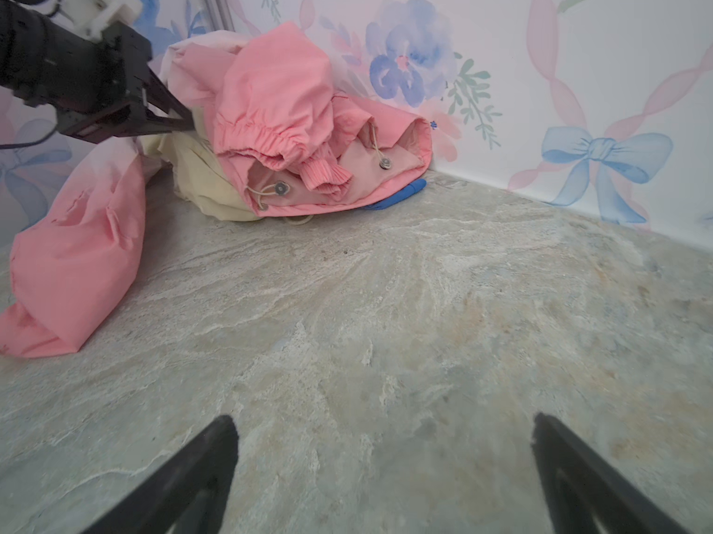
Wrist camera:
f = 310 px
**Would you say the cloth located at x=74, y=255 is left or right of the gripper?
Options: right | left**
left

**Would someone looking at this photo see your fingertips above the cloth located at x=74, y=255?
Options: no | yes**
no

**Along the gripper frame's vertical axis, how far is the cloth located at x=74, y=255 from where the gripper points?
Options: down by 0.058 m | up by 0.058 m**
down by 0.058 m

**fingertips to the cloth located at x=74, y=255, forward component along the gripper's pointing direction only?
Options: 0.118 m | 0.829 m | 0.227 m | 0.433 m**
0.227 m

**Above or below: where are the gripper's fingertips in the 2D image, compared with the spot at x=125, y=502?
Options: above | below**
above

